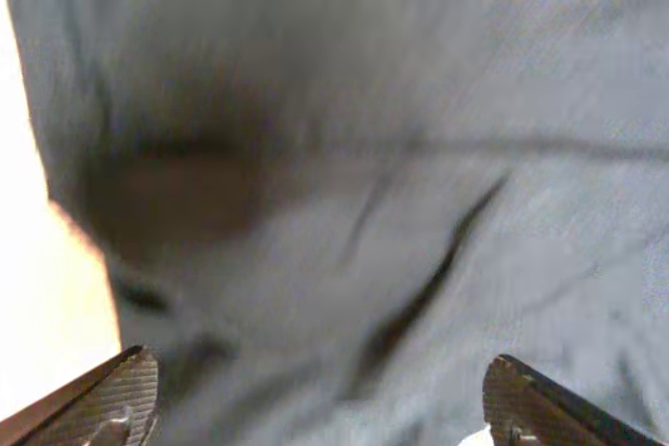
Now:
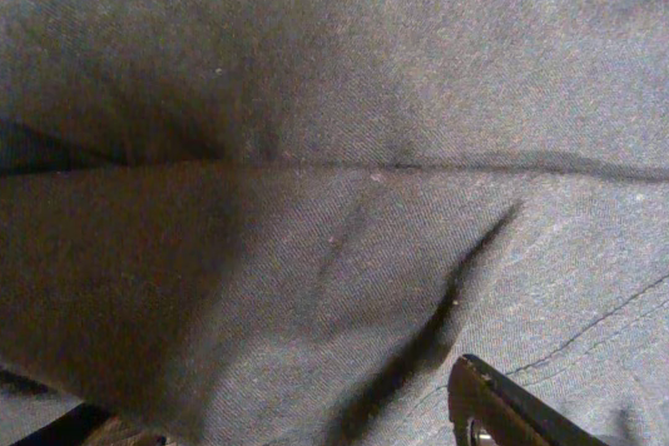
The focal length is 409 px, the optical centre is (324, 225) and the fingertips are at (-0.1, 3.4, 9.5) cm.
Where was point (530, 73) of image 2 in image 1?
[523, 71]
